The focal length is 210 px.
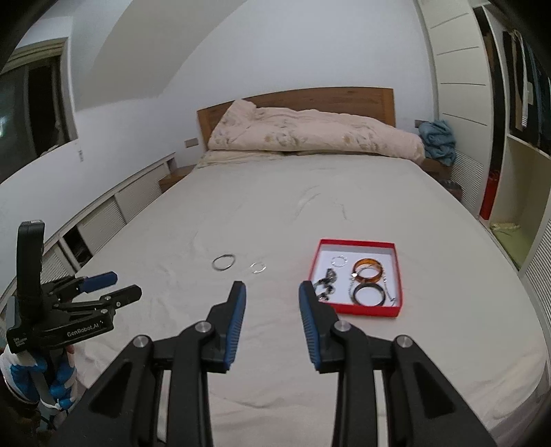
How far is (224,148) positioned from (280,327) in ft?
5.037

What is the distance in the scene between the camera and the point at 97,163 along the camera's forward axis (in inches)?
46.42

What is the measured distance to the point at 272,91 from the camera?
1.603 metres

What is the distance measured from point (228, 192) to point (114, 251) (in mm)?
651

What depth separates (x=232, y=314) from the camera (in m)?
0.092

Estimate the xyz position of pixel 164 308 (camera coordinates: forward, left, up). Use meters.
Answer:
(0.476, 0.282, -0.198)

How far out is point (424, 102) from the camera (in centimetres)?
130.2

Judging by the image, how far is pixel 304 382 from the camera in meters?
0.293

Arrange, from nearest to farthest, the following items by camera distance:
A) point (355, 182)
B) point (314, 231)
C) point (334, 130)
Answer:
1. point (314, 231)
2. point (355, 182)
3. point (334, 130)

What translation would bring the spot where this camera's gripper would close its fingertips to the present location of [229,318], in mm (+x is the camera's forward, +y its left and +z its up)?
(-40, 21, -2)

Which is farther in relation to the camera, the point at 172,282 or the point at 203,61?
the point at 203,61

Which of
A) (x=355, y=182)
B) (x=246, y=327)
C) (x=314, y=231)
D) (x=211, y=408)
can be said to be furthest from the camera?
(x=355, y=182)

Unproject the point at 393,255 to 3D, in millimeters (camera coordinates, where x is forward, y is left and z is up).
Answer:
(481, -311, -61)

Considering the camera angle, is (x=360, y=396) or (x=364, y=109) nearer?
(x=360, y=396)

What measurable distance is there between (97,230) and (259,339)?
1.657 meters

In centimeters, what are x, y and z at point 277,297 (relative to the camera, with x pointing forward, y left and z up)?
(46.9, -1.0, -14.8)

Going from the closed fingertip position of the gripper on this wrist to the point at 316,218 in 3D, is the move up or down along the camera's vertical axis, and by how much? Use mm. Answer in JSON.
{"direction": "up", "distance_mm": 86}

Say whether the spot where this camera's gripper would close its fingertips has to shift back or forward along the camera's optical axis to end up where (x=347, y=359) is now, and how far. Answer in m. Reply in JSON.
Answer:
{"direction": "back", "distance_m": 0.067}

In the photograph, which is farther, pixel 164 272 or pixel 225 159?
pixel 225 159

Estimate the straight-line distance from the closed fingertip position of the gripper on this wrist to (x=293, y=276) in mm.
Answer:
399

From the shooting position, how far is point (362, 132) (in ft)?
4.121

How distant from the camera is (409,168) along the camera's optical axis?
105.1 cm

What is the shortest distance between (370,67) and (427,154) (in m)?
0.906

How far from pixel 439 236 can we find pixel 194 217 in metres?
0.961

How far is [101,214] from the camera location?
130.0cm

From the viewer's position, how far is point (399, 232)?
0.586m

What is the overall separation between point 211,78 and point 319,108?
109.2 cm
